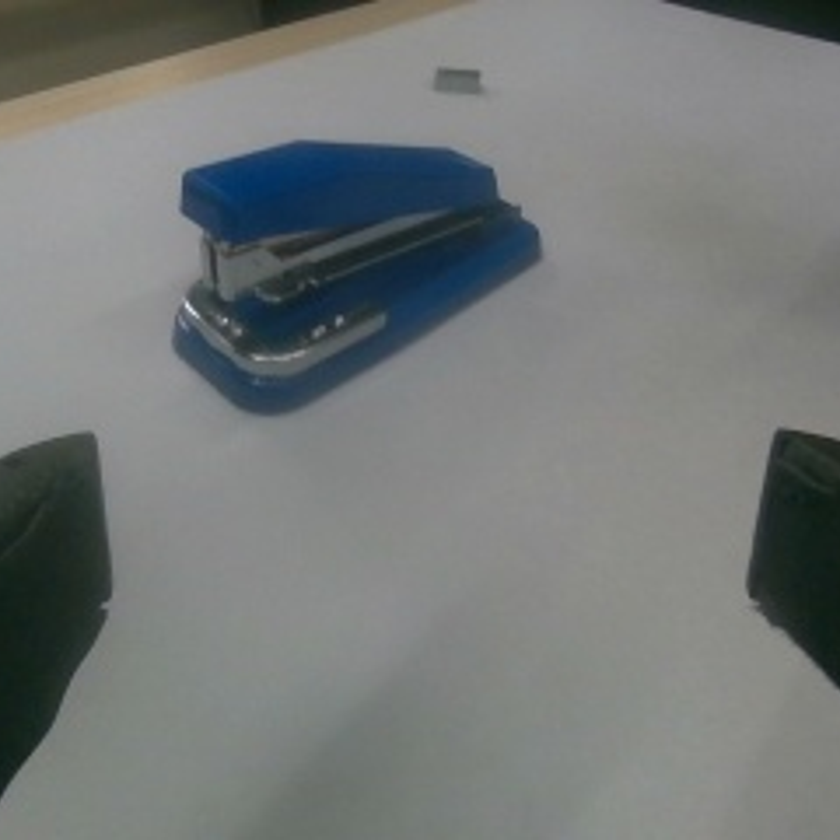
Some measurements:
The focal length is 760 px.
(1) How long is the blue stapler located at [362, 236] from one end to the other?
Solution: 11.2 centimetres
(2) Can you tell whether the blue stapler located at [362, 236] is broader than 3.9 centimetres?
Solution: yes
